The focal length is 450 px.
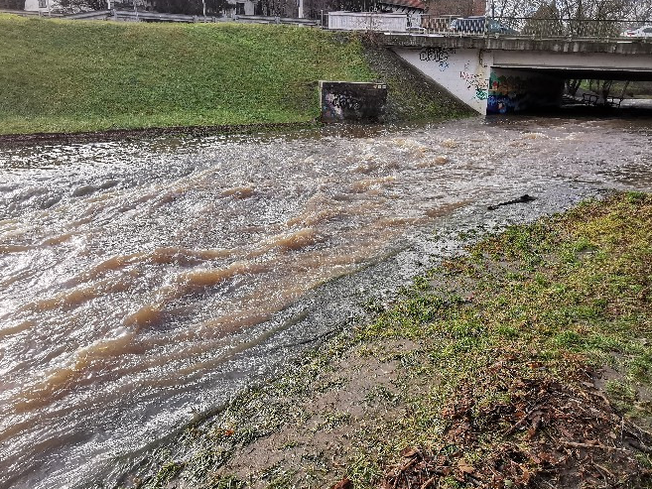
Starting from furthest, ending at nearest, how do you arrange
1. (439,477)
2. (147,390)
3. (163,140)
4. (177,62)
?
(177,62) → (163,140) → (147,390) → (439,477)

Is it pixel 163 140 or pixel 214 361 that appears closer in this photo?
pixel 214 361

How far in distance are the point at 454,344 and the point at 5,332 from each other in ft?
16.5

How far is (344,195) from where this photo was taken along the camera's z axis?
33.5 feet

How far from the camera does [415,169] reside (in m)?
12.8

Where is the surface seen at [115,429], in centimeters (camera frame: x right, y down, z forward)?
(-176, 156, 401)

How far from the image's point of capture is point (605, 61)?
23.1m

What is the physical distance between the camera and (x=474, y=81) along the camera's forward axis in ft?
82.4

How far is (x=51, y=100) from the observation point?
734 inches

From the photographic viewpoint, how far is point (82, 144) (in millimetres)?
15237

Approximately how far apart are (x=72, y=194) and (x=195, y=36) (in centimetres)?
1825

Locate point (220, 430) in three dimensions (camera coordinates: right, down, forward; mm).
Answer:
(-845, 1518, 3811)

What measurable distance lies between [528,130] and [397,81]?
8156 millimetres

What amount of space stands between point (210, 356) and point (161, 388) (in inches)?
23.2

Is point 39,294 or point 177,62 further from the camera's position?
point 177,62

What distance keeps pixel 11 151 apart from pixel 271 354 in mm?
13527

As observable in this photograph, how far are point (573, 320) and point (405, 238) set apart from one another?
355 centimetres

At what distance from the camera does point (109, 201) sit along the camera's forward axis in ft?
32.2

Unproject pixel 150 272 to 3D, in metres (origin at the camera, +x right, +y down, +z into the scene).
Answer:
(-2.53, 0.39, 6.77)

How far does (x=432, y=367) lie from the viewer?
4.11 metres

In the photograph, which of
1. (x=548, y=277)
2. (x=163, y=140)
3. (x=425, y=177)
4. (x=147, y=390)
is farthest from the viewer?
(x=163, y=140)

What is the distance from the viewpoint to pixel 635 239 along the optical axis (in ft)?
21.7
